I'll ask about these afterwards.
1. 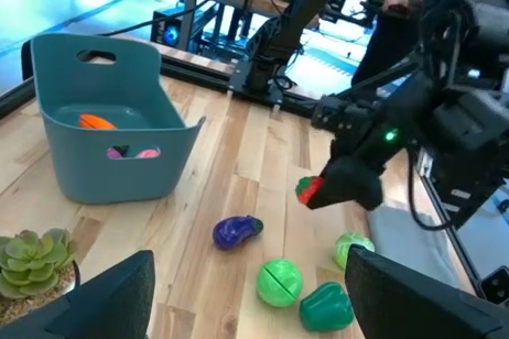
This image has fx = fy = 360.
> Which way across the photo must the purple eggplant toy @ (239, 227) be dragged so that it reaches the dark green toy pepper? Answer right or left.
Right.
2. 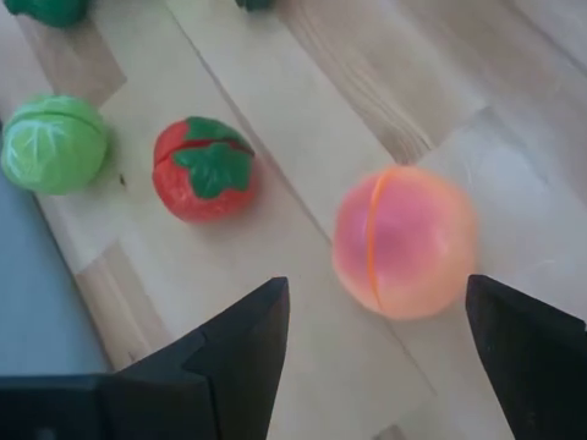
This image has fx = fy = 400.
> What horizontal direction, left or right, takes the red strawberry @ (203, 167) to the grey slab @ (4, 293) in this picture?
Left.
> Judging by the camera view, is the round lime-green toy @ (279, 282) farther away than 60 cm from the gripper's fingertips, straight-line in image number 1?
Nope.
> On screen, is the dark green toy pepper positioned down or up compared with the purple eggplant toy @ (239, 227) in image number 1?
Down.
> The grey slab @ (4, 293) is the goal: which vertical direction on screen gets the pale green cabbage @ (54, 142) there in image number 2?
Down.
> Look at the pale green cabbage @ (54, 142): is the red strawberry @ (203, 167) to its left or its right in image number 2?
Right.
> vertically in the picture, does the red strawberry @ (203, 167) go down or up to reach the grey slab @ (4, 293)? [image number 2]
Down.
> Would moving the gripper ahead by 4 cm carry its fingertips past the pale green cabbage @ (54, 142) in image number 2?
Nope.
